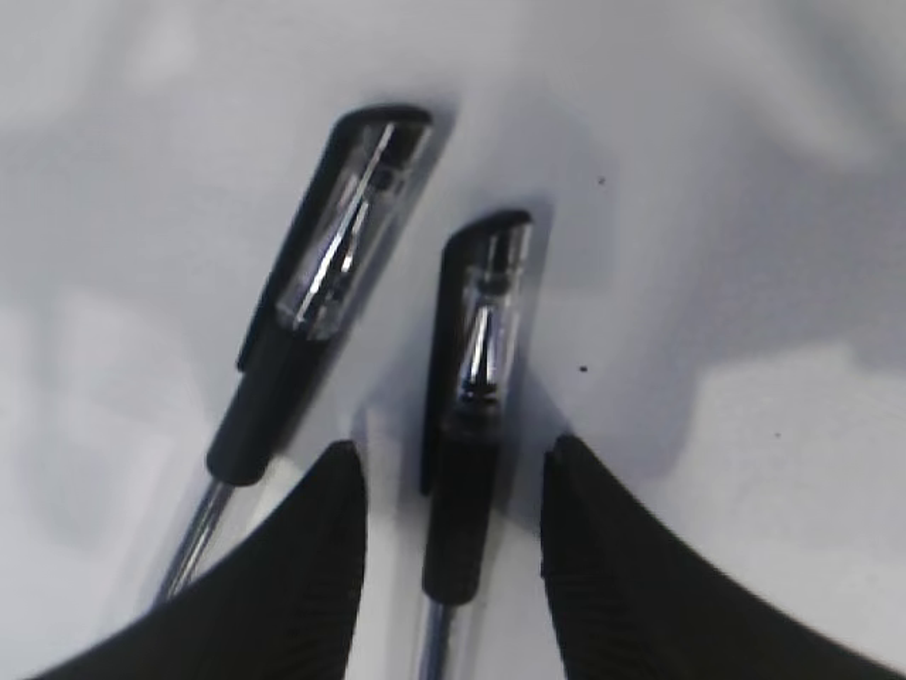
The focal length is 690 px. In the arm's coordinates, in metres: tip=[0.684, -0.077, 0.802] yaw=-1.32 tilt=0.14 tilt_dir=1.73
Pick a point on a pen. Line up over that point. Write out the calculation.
Pen: at (476, 322)
Spot straight below the gripper: (450, 459)
Error right in the image ≈ 0.004 m
Error up in the image ≈ 0.029 m
Image right, in the arm's axes = (cos(yaw), sin(yaw)) = (cos(-1.32), sin(-1.32)) = (0.248, -0.969)
Image up, in the arm's axes = (-sin(yaw), cos(yaw)) = (0.969, 0.248)
Move = error right · image right + error up · image up = 0.004 · (0.248, -0.969) + 0.029 · (0.969, 0.248) = (0.029, 0.003) m
New position = tip + move = (0.684, -0.077) + (0.029, 0.003) = (0.713, -0.074) m
Distance to move = √(0.029² + 0.003²) = 0.029 m
Already lined up (within 0.02 m)? 0.029 ≥ 0.02, so no
